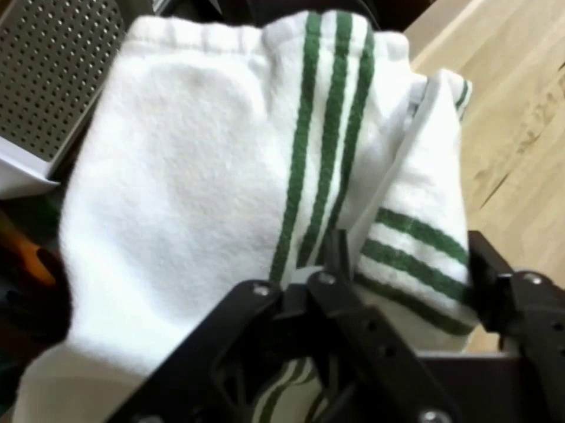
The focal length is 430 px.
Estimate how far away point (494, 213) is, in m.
0.285
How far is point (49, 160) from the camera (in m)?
0.234
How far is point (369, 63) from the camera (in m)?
0.159
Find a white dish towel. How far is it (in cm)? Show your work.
Position in the image: (274, 134)
Endpoints: (62, 220), (463, 210)
Apparent span = √((463 - 62)² + (220 - 210)²) = 401 px
Actual span ≈ 13.3 cm
Depth = focal length × actual span / apparent span = 430 × 13.3 / 401 = 14.3 cm
